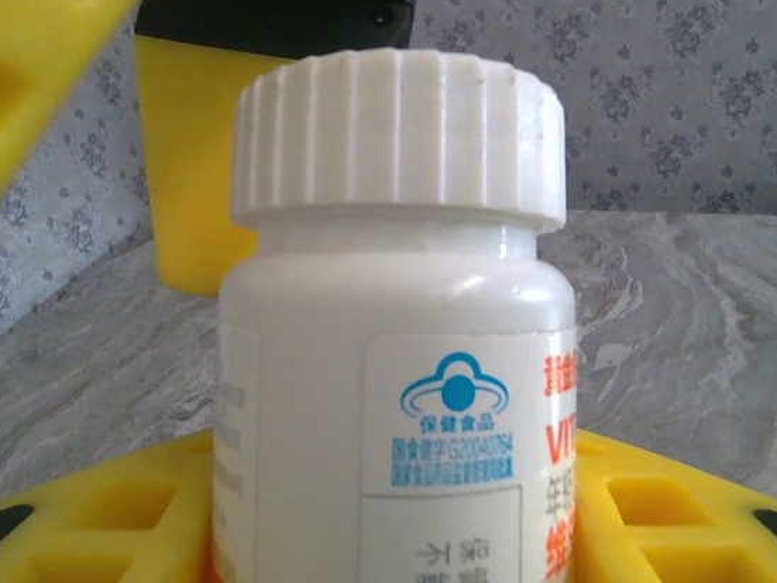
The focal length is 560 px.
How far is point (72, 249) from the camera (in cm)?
58.3
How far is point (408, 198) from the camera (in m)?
0.05
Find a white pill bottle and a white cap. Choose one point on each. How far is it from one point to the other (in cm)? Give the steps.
White pill bottle: at (394, 431), depth ≈ 4.9 cm
White cap: at (381, 127), depth ≈ 5.2 cm
Difference across the image ≈ 2.8 cm
Depth difference = 5.2 − 4.9 = 0.3 cm
Total distance = √(difference across the image² + depth difference²) = √(2.8² + 0.3²) = 2.8 cm
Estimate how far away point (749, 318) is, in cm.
41.0
